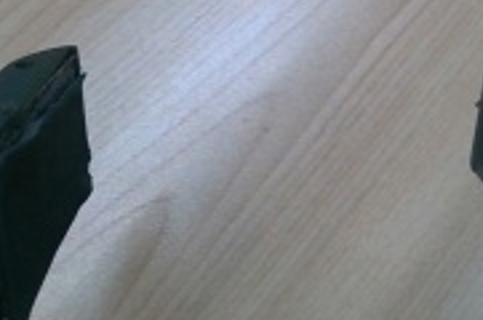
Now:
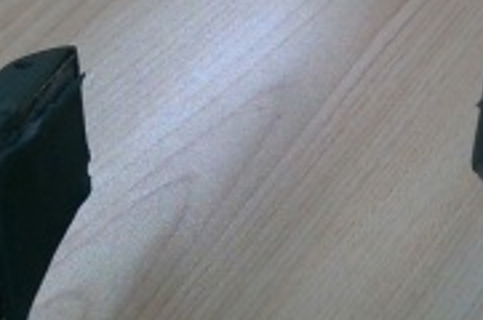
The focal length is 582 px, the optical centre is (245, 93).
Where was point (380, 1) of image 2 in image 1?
[379, 1]
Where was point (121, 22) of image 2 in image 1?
[94, 24]
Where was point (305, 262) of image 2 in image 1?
[293, 293]
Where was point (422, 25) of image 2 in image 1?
[425, 27]
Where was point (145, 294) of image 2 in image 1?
out of view
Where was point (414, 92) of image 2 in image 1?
[416, 102]
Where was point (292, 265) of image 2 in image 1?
[278, 296]
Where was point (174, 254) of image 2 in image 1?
[149, 284]
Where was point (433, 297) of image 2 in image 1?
out of view
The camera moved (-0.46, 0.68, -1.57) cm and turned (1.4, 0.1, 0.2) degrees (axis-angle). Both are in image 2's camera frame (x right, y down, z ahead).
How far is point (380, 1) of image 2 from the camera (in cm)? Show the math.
Same point in image 1: (379, 1)
Lens distortion: small
Corrected for the turn = (379, 1) rotated by (-1.4, -0.1, -0.2) degrees = (377, 15)
Parallax in y = 15 - 1 = 14 px
Pixels from centre = 15 - 93 = -78 px
Depth = (focal length * move down - pixels from centre * move ahead) / parallax = (582 * 0.68 - (-78) * (-1.57)) / 14 = (395.76 - 122.46) / 14 = 273.3 / 14 = 19.5 cm
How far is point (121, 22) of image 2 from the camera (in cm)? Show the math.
Same point in image 1: (94, 24)
Lens distortion: small
Corrected for the turn = (94, 24) rotated by (-1.4, -0.1, -0.2) degrees = (93, 39)
Parallax in x = 93 - 121 = -28 px
Pixels from centre = 93 - 245 = -152 px
Depth = (focal length * move right - pixels from centre * move ahead) / parallax = (582 * (-0.46) - (-152) * (-1.57)) / (-28) = (-267.72 - 238.64) / (-28) = -506.36 / (-28) = 18.1 cm
